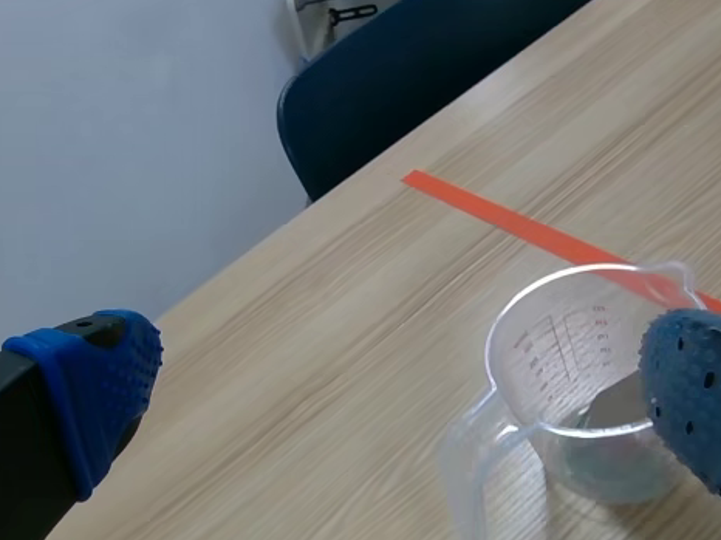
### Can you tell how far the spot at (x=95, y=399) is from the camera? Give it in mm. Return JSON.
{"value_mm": 94}

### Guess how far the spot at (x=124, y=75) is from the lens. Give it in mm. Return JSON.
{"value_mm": 1468}

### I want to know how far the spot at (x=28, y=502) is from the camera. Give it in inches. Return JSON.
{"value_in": 3.2}

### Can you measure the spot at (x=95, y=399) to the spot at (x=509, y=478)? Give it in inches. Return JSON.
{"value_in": 10.9}

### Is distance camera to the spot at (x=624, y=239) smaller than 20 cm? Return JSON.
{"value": false}

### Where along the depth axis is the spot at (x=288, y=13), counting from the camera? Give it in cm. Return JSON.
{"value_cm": 212.3}

